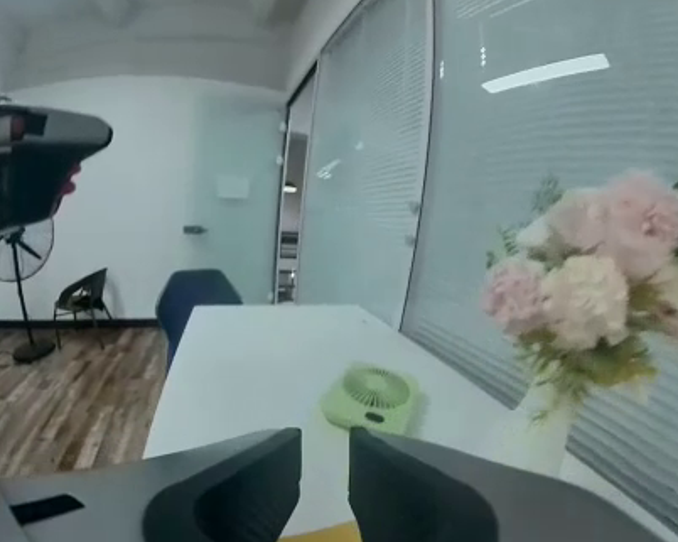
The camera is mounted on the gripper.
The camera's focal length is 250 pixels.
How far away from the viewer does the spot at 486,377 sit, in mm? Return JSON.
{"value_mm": 486}

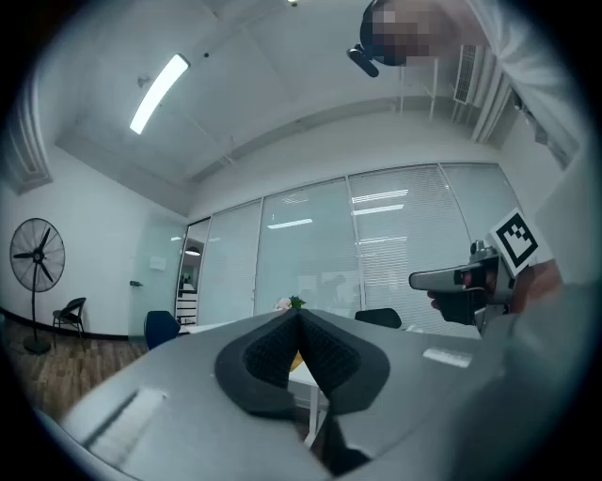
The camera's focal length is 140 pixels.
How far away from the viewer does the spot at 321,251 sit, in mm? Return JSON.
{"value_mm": 1302}

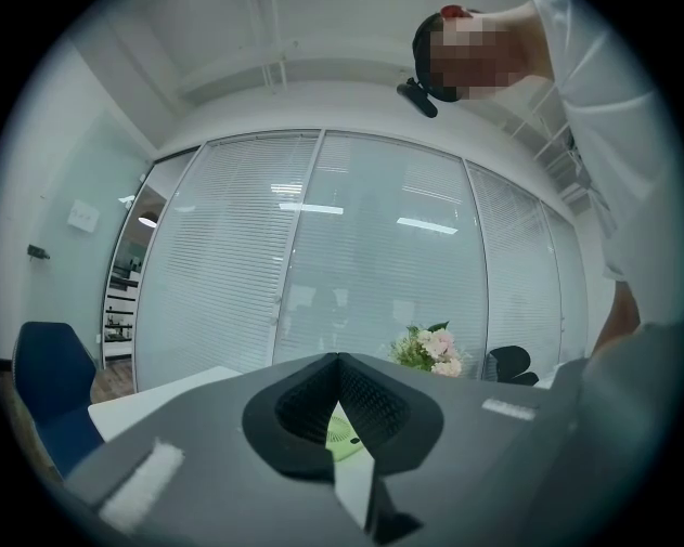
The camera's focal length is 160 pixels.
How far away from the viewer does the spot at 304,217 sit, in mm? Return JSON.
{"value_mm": 787}

